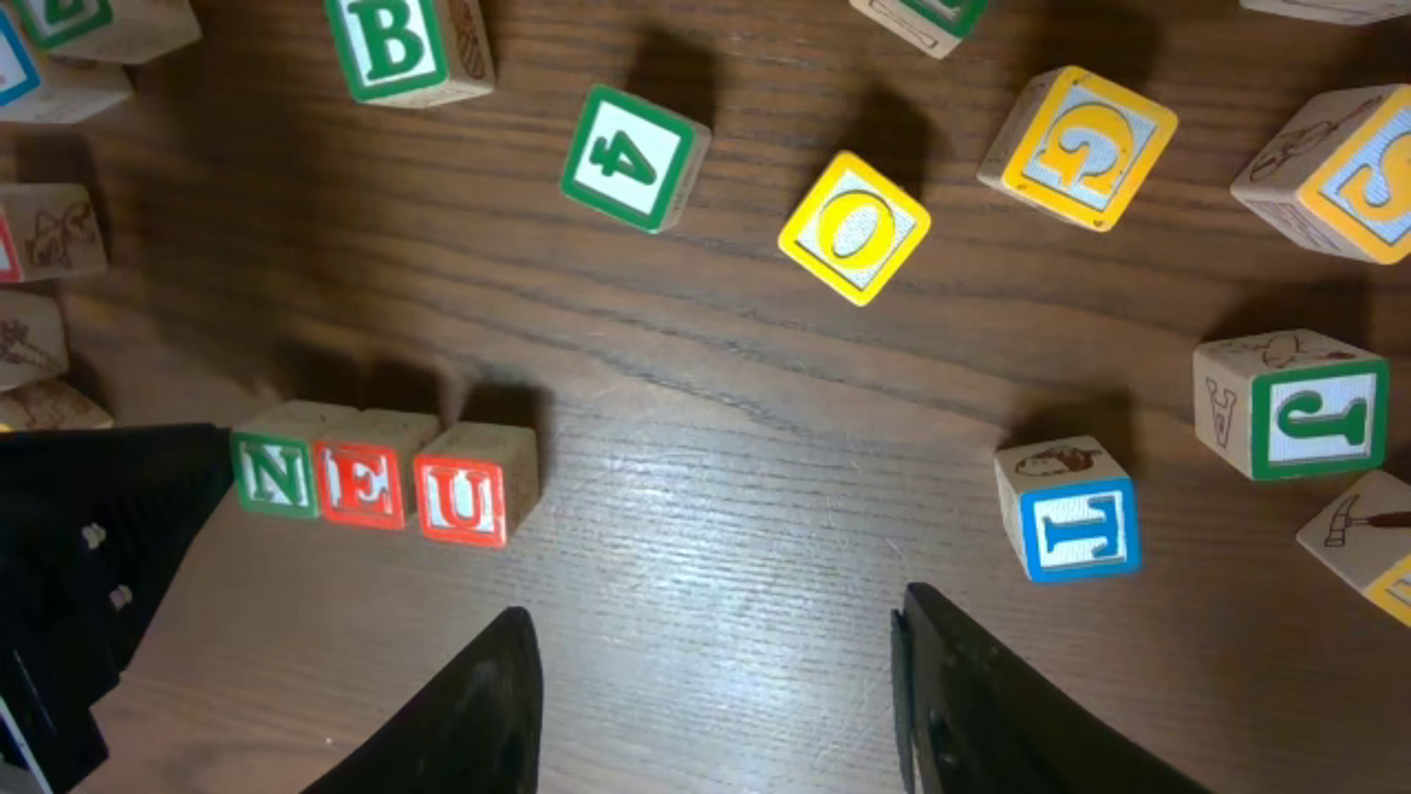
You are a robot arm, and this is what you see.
Question: How wide do my fingers need to spread to hold the yellow block near [860, 223]? (in cm)
Answer: 2.9 cm

Question: Where along the depth axis is the green-R wooden cube near [640, 144], counting from the camera? (in cm)
Answer: 18.5 cm

